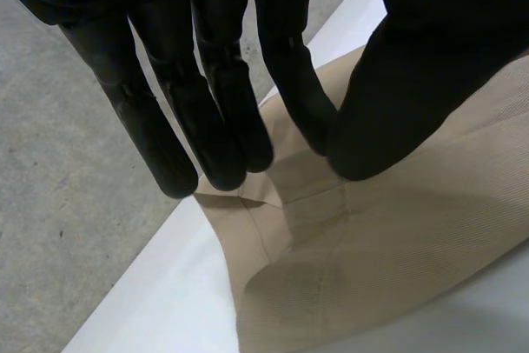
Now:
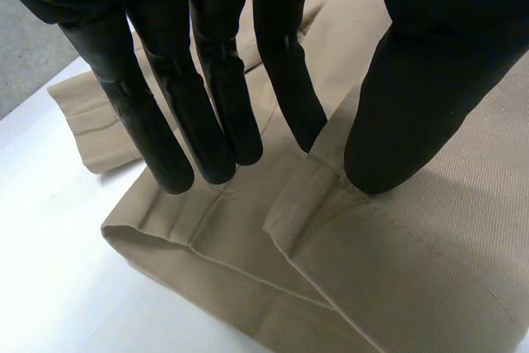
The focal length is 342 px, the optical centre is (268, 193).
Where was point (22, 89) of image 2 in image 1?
[122, 259]
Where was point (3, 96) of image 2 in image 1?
[105, 271]
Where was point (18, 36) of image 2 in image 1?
[116, 205]
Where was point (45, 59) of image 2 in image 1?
[143, 220]
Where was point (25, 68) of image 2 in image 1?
[124, 235]
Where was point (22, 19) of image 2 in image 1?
[119, 186]
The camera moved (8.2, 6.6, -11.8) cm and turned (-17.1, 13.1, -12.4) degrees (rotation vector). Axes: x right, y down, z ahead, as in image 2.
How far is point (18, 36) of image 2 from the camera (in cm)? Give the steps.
Match in image 1: (116, 205)
Lens distortion: small
Corrected for the turn = (116, 205) rotated by (17.1, -13.1, 12.4) degrees = (11, 45)
Shift in y = 45 - 36 = 9 px, too small to triangulate
Depth: about 52.4 cm
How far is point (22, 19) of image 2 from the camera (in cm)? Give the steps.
Match in image 1: (119, 186)
Lens distortion: small
Corrected for the turn = (119, 186) rotated by (17.1, -13.1, 12.4) degrees = (16, 21)
Shift in x = 16 - 22 = -6 px, too small to triangulate
Depth: about 52.1 cm
